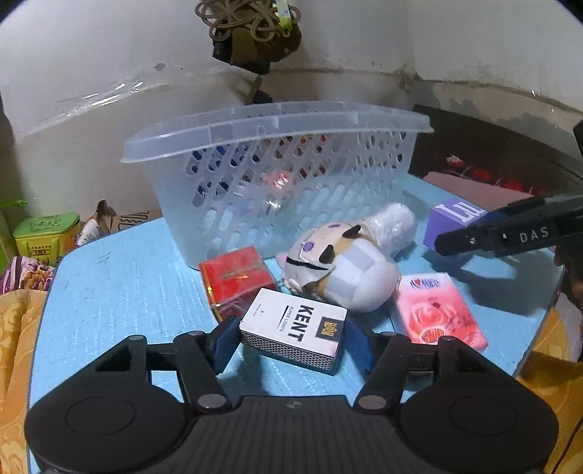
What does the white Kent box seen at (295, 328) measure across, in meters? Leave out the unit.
0.038
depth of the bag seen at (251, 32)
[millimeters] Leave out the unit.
549
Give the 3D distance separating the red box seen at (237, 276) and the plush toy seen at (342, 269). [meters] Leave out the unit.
0.079
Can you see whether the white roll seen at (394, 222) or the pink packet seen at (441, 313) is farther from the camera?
white roll
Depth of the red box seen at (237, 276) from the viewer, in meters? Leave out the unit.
0.192
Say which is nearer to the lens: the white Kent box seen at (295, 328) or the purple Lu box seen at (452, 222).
white Kent box
